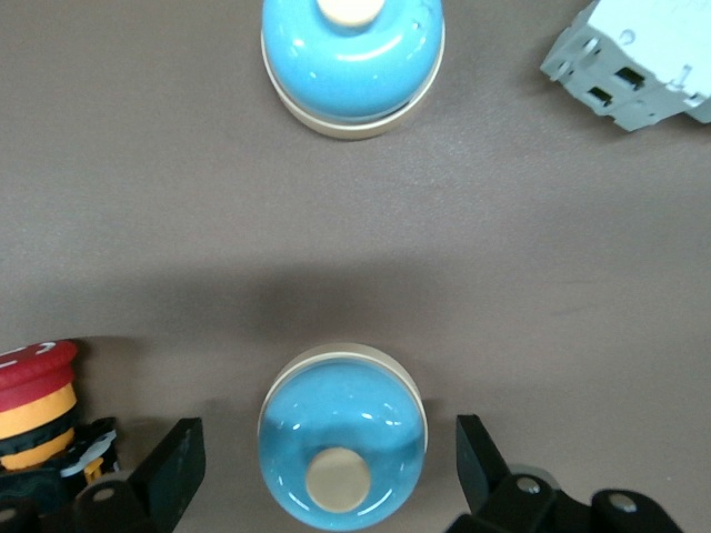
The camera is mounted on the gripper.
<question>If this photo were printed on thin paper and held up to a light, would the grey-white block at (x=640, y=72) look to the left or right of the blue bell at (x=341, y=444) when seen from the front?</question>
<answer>right</answer>
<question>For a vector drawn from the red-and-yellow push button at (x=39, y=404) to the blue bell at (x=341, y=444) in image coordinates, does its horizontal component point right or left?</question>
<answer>right</answer>
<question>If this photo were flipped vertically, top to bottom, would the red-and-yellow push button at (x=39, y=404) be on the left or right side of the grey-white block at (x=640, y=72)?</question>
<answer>left</answer>
